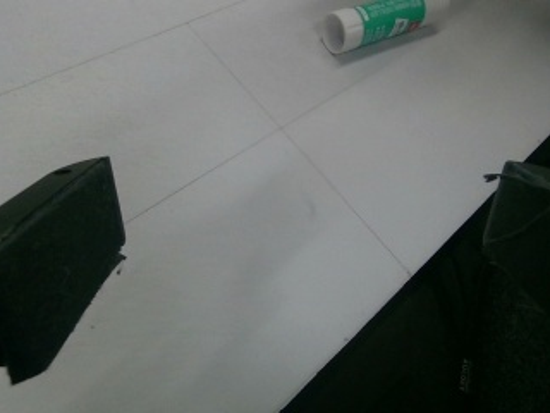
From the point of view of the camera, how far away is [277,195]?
19.7 centimetres

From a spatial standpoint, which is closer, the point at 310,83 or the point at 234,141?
the point at 234,141

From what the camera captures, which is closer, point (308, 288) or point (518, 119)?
point (308, 288)

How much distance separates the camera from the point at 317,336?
0.171m

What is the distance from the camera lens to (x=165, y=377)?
0.152 m

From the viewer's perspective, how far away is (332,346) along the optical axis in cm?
17.1

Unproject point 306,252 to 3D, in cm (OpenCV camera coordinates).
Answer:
(1.6, 2.3, 18.7)

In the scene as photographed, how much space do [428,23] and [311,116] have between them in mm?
122

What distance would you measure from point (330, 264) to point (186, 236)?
0.072 m

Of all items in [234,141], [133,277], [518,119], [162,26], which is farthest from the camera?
[518,119]

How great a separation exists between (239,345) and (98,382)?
57 mm

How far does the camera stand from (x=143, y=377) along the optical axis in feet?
0.494

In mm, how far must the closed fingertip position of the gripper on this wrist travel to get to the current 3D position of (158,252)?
91

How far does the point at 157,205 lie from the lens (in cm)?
18.1

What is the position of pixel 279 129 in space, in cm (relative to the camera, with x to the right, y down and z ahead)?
(0.2, -4.4, 21.3)

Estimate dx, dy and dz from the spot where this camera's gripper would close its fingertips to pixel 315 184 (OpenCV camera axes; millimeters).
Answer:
(16, -7, 96)

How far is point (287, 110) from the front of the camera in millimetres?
220

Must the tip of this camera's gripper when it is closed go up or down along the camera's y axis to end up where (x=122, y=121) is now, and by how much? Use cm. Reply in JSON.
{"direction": "up", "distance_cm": 4.0}

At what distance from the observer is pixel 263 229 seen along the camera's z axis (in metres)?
0.187

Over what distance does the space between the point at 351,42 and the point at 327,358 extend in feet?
0.610

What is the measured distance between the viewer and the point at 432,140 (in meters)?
0.234

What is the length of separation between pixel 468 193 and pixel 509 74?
0.121 metres

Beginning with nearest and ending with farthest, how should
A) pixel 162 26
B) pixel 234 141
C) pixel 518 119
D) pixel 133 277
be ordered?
pixel 133 277 → pixel 234 141 → pixel 162 26 → pixel 518 119

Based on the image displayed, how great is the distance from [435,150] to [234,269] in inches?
5.78

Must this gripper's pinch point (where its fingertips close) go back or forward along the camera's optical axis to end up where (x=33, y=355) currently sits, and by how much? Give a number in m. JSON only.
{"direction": "back", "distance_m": 0.041}

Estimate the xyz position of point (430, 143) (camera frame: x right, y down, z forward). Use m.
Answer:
(0.098, -0.040, 0.233)

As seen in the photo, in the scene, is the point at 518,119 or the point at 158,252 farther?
the point at 518,119
